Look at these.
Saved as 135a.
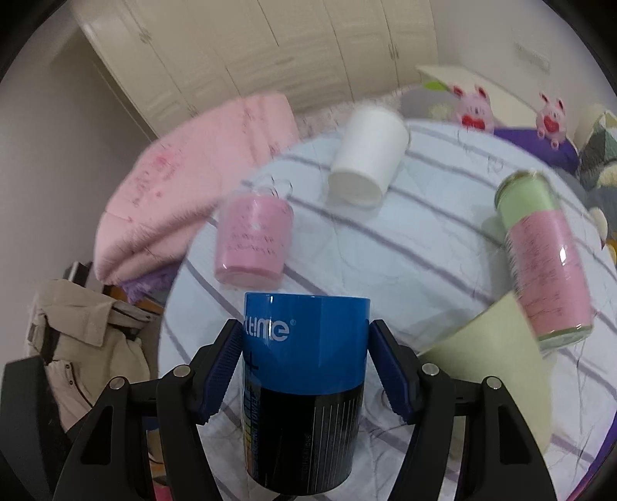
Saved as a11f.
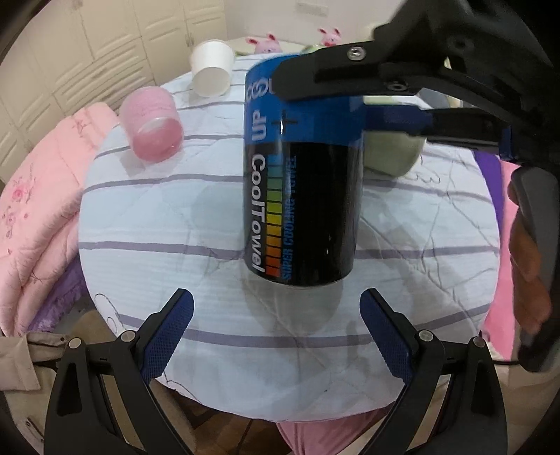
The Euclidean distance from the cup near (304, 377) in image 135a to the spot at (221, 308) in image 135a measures 14.7 cm.
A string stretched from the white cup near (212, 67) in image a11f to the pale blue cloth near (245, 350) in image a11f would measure 29.2 cm.
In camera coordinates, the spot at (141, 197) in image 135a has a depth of 70.7 cm.
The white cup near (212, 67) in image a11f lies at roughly 20.1 cm from the camera.
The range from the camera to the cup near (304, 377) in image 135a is 8.7 cm.
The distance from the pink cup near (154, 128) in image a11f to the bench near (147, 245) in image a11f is 10.4 cm.
